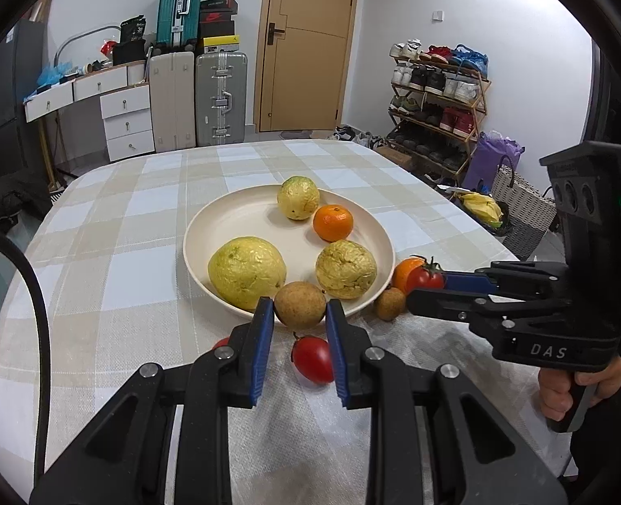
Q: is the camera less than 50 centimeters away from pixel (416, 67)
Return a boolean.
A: False
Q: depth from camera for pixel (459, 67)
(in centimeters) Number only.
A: 108.2
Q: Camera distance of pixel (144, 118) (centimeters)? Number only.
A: 132.7
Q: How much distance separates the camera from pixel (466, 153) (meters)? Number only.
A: 1.474
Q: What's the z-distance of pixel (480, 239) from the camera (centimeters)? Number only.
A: 37.7
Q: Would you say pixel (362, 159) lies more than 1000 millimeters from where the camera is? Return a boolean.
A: False
